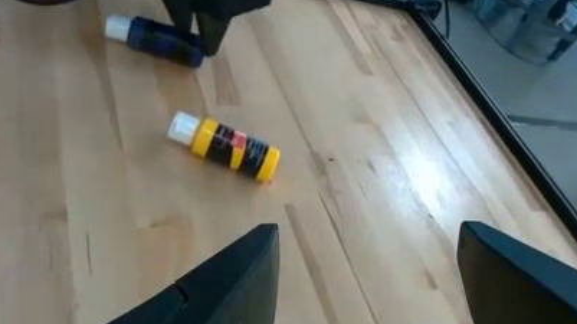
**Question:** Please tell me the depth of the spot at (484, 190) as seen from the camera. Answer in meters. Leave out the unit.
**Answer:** 0.581

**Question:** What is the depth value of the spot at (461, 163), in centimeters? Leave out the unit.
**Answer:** 60.2

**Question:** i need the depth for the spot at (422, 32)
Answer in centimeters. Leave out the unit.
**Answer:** 83.1

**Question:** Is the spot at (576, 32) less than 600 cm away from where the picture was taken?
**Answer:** yes

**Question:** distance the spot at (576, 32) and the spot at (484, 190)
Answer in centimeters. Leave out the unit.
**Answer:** 347.2

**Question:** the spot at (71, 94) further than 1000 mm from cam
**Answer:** no

